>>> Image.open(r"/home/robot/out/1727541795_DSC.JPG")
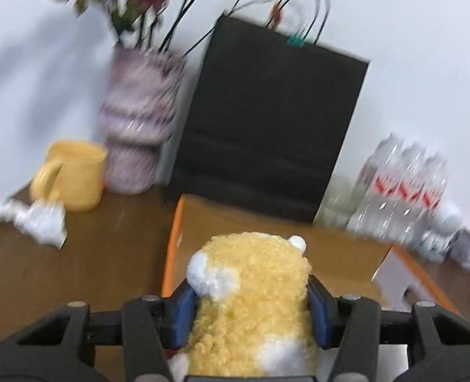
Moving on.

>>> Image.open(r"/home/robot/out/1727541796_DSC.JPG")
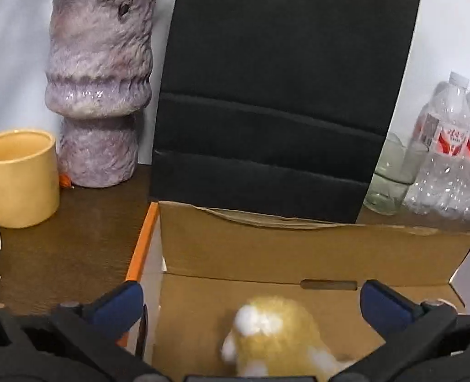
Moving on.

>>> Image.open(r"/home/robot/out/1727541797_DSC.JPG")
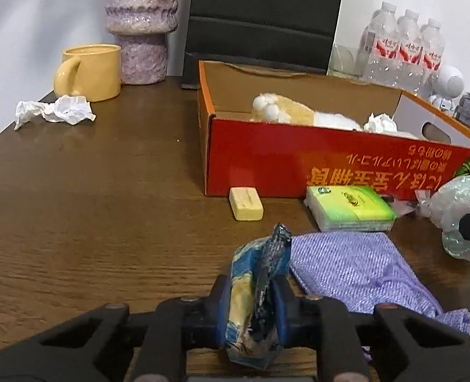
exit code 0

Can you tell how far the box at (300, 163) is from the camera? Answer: 27.8 centimetres.
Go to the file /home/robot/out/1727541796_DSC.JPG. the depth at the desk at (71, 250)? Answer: 29.6 centimetres.
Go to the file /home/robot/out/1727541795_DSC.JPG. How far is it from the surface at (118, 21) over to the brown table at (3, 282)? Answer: 38.7 centimetres.
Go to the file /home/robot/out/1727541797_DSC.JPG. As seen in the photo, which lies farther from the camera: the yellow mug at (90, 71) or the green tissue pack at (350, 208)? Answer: The yellow mug.
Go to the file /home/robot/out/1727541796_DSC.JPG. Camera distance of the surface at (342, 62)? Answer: 32.8 centimetres.
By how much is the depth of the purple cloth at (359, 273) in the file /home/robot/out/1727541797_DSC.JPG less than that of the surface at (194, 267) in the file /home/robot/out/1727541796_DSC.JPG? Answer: 8.8 centimetres.
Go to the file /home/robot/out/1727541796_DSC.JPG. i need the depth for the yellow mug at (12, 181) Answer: 28.0 centimetres.
